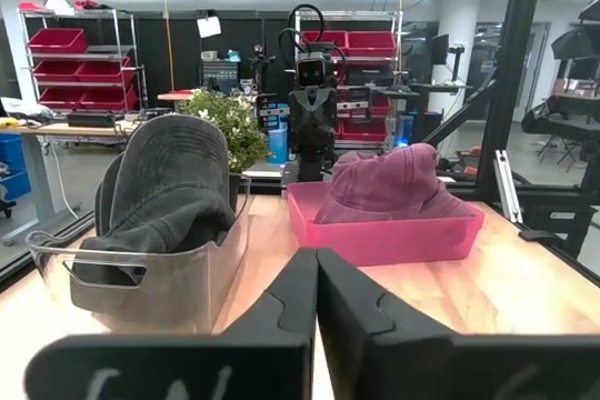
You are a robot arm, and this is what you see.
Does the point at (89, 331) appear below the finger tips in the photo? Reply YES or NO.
YES

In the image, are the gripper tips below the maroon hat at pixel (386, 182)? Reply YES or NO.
YES

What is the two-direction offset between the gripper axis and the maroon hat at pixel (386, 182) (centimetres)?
12.9 cm right, then 8.6 cm down

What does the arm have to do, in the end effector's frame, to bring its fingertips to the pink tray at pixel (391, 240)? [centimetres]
14.2 cm right, then 16.8 cm down, then 36.3 cm forward

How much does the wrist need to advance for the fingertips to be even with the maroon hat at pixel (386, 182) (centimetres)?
37.4 cm

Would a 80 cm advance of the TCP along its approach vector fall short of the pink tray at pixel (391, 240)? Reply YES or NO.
NO

